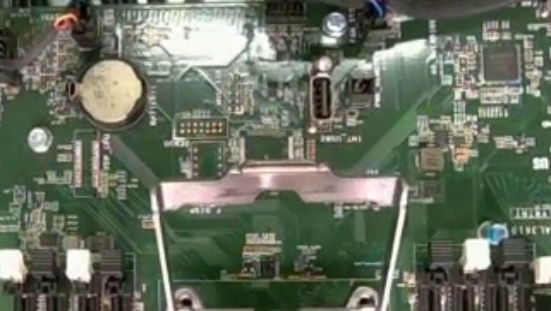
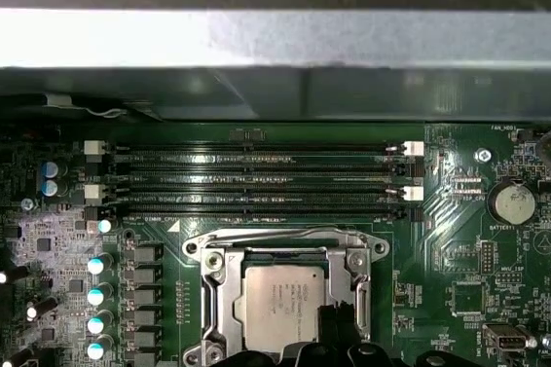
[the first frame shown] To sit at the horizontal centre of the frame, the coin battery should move right.
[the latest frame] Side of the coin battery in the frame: right.
